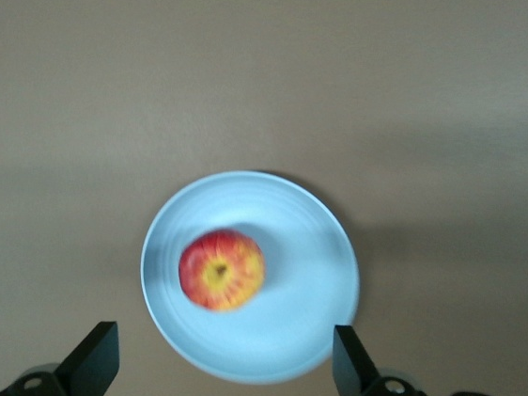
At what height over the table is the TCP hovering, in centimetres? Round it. 19 centimeters.
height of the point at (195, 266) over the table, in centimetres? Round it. 7 centimeters.
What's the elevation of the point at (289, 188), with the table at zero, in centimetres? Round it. 2 centimeters.
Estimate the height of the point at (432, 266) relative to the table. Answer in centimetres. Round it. 0 centimeters.
